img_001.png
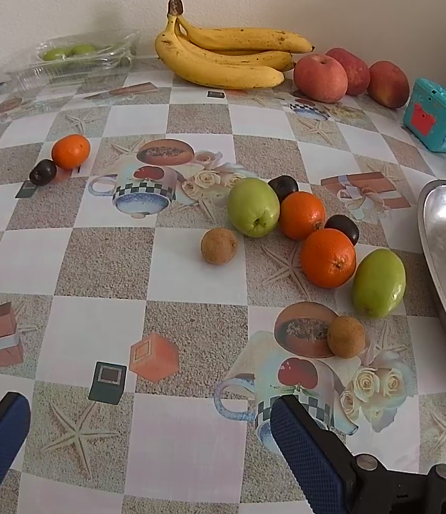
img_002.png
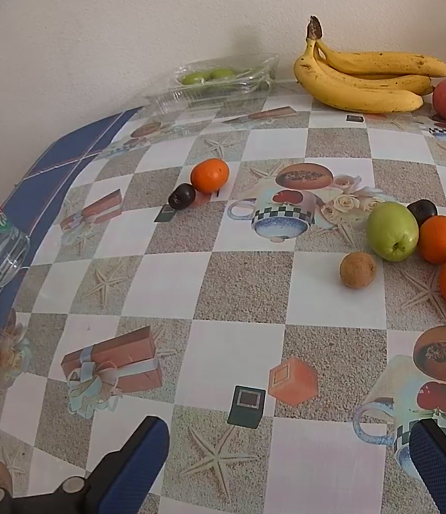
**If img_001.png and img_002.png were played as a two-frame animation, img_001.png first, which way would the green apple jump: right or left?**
right

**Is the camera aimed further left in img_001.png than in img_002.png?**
no

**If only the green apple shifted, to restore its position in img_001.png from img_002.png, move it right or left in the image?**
left

